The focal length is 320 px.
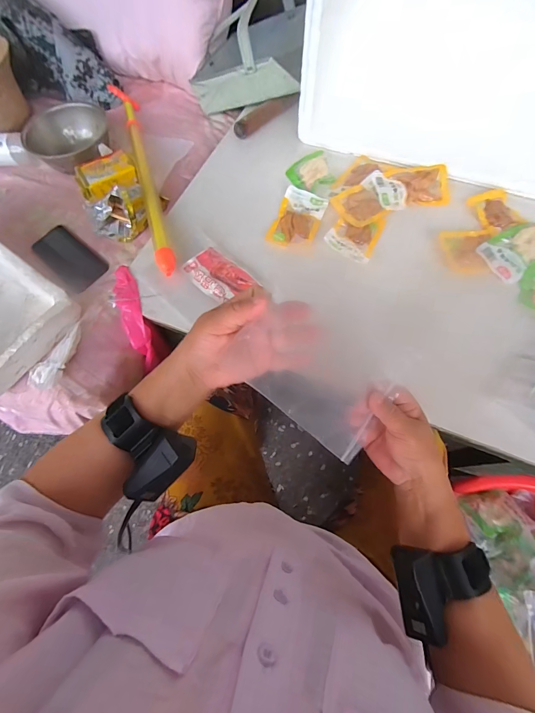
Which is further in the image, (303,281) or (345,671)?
(303,281)

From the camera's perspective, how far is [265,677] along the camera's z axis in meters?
0.187

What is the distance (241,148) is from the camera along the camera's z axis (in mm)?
668

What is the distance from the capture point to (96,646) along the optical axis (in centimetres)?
18.5

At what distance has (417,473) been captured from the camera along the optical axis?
1.014 feet

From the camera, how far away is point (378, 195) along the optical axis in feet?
1.934

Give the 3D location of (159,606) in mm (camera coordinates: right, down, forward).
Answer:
(-70, 163, 208)

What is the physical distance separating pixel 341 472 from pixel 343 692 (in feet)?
2.210

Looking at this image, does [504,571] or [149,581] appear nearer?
[149,581]

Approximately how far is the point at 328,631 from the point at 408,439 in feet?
0.556

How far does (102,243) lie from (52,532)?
1.730 feet

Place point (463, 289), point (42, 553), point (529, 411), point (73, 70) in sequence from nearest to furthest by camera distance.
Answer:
1. point (42, 553)
2. point (529, 411)
3. point (463, 289)
4. point (73, 70)

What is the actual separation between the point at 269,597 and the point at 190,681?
0.269 ft

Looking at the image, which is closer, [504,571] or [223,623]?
[223,623]

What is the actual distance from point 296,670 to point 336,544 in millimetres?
217

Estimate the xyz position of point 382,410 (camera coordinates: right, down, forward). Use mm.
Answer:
(114, 53, 317)

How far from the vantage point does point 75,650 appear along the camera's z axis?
0.590ft

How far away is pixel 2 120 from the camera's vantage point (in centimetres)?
73.7

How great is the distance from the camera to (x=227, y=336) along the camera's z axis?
26.9 centimetres

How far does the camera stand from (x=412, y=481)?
312mm

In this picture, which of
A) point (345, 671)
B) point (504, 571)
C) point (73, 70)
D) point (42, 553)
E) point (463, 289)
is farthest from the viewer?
point (73, 70)

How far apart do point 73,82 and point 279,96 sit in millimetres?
514

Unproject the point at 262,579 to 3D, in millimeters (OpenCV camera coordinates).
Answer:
(-4, 182, 261)
